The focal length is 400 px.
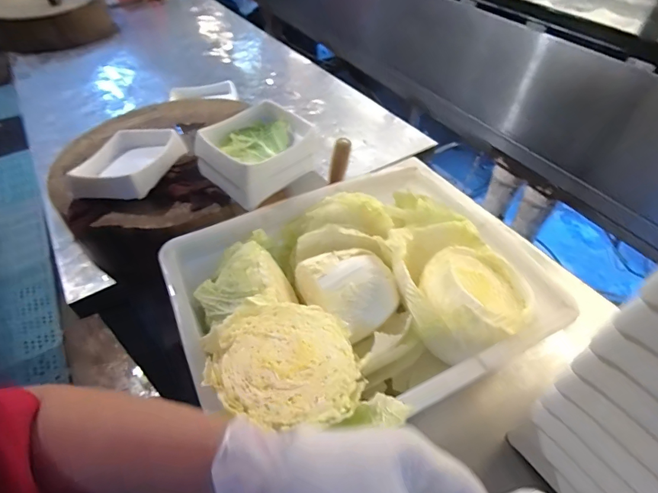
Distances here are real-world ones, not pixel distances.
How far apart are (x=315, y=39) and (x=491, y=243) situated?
8.149 feet

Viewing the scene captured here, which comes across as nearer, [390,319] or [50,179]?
[390,319]

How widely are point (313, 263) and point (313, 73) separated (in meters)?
0.85

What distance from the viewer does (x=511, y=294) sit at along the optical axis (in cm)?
49.8

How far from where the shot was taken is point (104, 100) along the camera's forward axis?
1065 millimetres

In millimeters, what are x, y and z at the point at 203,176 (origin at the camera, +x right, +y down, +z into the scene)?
(-197, -110, 618)

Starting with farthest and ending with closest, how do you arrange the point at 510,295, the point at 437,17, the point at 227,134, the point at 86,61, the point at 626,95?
1. the point at 626,95
2. the point at 437,17
3. the point at 86,61
4. the point at 227,134
5. the point at 510,295

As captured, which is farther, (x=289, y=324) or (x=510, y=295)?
(x=510, y=295)

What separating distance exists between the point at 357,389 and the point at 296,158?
0.35 metres

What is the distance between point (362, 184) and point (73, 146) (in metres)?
0.53

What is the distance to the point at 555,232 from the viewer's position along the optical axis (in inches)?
63.53

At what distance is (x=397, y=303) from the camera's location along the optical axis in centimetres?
52.0

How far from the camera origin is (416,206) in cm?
60.3

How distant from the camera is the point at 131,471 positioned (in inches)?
10.12

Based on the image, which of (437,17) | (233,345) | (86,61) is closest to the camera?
(233,345)

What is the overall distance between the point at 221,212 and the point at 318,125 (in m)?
0.53

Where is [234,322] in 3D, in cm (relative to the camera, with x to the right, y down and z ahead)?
(-9.6, 7.7, 40.7)

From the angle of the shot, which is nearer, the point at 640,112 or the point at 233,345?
the point at 233,345

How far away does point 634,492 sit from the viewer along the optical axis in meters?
0.37

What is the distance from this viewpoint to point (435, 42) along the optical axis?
1490 millimetres

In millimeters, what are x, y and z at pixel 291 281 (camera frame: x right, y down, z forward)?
(-57, 51, 594)

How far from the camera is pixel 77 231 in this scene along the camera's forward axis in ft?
1.92

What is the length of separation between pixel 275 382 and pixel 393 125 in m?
0.83
